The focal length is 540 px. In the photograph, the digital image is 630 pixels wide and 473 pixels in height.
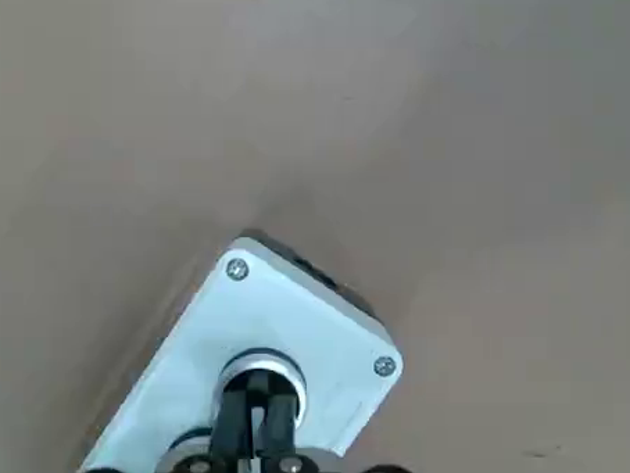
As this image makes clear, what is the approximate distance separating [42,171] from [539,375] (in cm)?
23.7

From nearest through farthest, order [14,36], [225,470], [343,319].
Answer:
[225,470] < [343,319] < [14,36]

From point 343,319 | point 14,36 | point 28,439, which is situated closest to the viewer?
point 343,319

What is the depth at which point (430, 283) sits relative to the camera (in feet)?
0.787

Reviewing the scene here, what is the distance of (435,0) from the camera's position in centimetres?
22.5

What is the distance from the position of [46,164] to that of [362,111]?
137 millimetres

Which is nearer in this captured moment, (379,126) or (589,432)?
(379,126)

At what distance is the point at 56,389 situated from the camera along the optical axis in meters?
0.236

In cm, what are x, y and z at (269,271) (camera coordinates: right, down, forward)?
(-1.4, 1.1, 16.9)

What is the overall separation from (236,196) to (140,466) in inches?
4.37

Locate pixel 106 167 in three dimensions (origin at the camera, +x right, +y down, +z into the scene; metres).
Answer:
(-0.089, -0.030, 0.225)

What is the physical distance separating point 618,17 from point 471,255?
11.8 cm

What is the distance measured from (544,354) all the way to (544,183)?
7.7 cm

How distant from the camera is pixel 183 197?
229 millimetres

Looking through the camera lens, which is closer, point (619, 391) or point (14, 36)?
point (14, 36)

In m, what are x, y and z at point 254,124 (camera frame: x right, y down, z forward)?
(-0.026, -0.048, 0.227)

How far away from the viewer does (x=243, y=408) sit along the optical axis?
0.138m

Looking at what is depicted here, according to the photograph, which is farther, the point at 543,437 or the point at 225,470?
the point at 543,437

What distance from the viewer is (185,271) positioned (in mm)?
233

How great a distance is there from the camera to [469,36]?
0.228m

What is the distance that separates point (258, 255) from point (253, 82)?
0.090 meters

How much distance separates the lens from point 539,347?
0.246 m

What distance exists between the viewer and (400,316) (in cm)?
24.1
